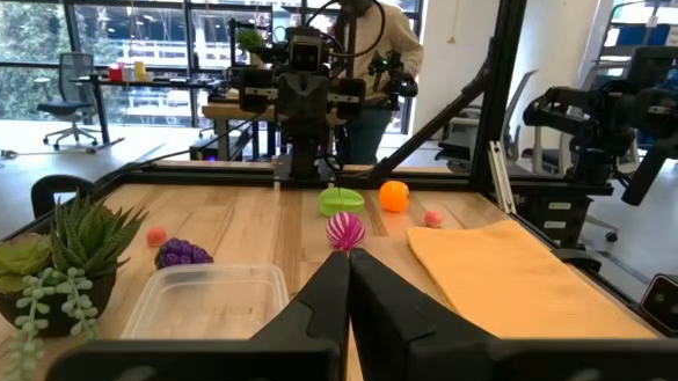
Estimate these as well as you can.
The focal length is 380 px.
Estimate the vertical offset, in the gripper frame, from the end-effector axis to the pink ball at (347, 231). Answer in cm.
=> You'd move 15.3 cm down.
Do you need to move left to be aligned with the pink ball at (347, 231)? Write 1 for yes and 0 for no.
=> 0
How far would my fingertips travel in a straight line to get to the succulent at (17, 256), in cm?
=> Close to 33.6 cm.
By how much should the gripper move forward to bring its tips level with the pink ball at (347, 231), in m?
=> Approx. 0.359 m.
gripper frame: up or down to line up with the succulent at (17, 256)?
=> You'd move down.
